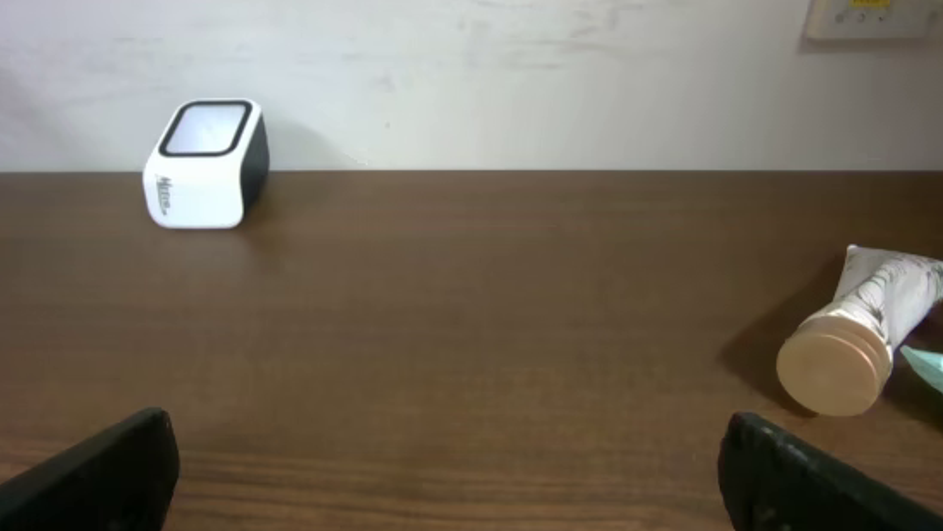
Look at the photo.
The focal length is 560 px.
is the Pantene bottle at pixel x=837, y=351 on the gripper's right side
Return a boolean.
true
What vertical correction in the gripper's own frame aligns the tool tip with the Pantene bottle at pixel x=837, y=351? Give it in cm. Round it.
down by 10 centimetres
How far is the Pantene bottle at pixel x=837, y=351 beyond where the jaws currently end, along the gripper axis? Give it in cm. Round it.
~17 centimetres
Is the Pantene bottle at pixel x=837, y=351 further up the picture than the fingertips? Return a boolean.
true
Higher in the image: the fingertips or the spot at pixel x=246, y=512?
the fingertips
